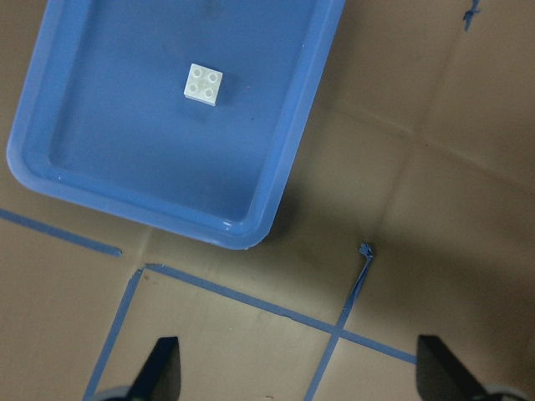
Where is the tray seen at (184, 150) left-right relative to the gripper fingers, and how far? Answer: 105 mm to the left
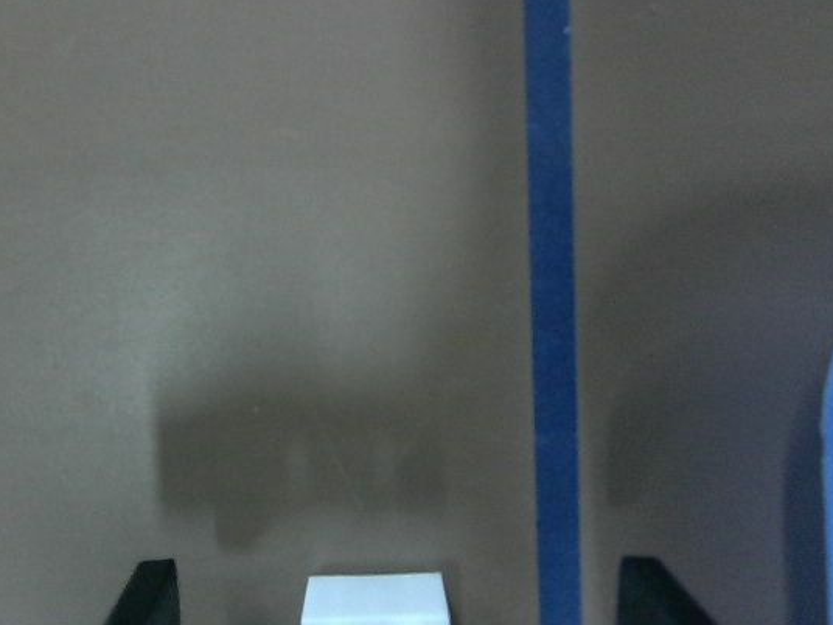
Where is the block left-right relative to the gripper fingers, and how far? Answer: 6 mm to the left
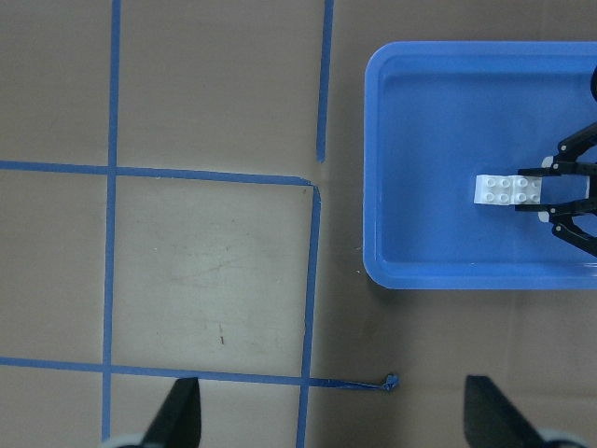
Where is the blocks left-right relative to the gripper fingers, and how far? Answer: 215 mm to the right
